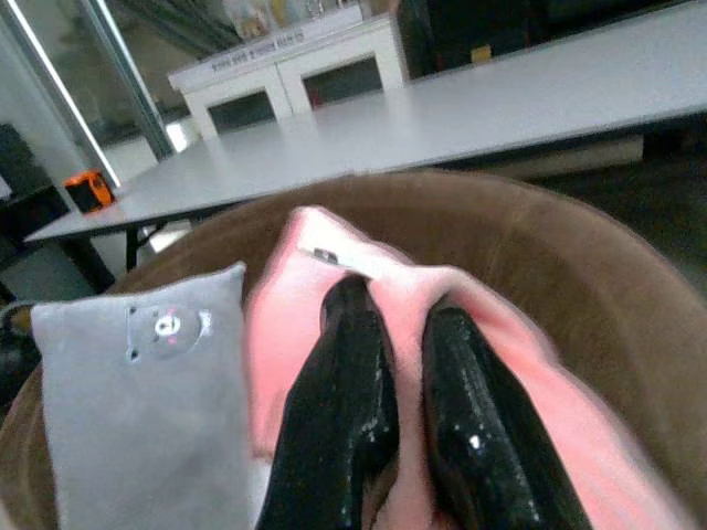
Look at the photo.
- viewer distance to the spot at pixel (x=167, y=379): 482 mm
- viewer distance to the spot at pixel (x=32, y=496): 547 mm
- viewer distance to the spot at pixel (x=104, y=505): 451 mm
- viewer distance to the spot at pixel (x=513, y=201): 486 mm
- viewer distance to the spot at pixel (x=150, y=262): 691 mm
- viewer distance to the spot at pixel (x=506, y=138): 604 mm
